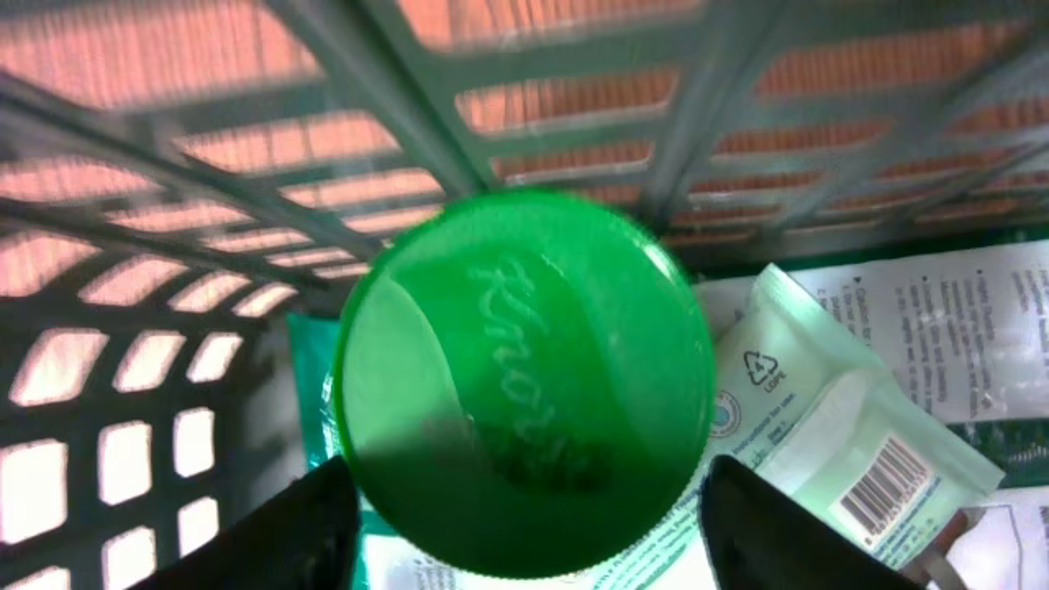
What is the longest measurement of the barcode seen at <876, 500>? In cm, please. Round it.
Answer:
3 cm.
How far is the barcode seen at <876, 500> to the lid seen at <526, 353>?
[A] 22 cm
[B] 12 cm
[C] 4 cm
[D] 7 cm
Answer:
[B]
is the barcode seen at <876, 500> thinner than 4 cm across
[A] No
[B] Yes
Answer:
[B]
